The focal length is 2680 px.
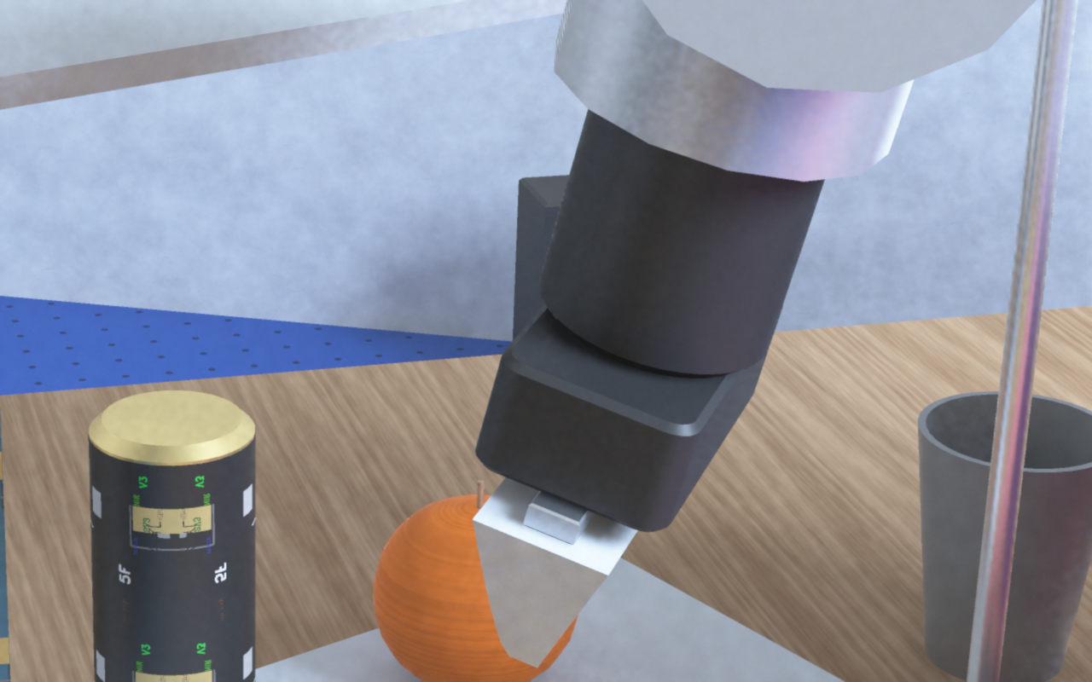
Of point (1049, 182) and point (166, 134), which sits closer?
point (1049, 182)

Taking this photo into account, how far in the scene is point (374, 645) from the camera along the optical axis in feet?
3.285

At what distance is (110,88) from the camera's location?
627 mm

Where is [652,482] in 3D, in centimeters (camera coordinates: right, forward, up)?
(2.3, 56.9, -3.0)

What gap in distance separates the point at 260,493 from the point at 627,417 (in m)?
0.596

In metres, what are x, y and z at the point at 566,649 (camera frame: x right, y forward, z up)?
(0.008, 1.005, -0.116)

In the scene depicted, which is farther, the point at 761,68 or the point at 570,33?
the point at 570,33

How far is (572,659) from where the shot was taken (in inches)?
39.27

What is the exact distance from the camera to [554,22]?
3214 millimetres

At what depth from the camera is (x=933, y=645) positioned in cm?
102.1

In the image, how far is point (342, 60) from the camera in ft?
10.721

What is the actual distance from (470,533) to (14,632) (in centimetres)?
19.7

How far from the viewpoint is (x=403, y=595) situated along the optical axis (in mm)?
941

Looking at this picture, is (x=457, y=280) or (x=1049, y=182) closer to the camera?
(x=1049, y=182)

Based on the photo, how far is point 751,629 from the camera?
3.427 ft

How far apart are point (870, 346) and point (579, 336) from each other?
0.766 m

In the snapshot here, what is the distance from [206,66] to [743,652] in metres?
0.437
